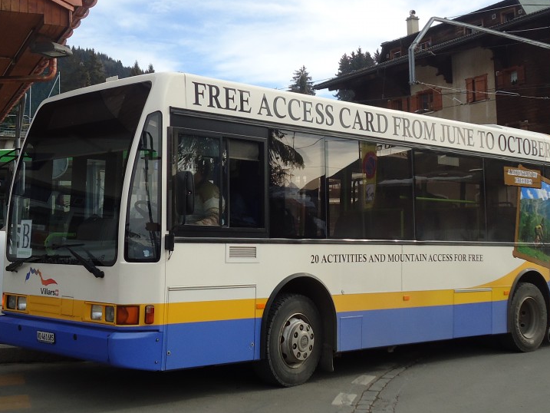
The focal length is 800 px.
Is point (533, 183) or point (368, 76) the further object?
point (368, 76)

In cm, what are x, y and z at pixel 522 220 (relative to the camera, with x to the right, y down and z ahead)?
(347, 19, 1128)

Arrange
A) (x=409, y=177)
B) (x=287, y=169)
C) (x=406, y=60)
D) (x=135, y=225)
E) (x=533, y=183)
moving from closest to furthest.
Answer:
(x=135, y=225) < (x=287, y=169) < (x=409, y=177) < (x=533, y=183) < (x=406, y=60)

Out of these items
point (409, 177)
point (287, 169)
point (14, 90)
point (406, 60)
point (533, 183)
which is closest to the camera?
point (287, 169)

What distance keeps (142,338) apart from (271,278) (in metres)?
1.59

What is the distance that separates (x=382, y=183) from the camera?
9291 millimetres

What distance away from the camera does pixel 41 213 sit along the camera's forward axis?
25.6ft

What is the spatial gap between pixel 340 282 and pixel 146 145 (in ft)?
9.34

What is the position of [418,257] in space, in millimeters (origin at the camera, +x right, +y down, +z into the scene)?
(1730, 610, 9708)

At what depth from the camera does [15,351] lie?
9555 millimetres

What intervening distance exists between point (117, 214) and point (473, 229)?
5.40m

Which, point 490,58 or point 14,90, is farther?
point 490,58

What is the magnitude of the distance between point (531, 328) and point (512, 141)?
8.83ft

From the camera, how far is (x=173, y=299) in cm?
699

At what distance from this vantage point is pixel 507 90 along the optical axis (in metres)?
41.0

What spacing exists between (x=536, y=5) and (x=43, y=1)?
41.3 metres

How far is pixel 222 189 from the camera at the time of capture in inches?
296

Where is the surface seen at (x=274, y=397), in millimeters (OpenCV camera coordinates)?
(-8, 1818, 7789)

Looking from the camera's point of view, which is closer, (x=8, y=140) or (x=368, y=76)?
(x=8, y=140)

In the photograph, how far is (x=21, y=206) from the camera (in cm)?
805

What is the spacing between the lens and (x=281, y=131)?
8154 millimetres

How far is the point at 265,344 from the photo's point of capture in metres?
7.84

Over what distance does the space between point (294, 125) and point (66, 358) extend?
4084mm
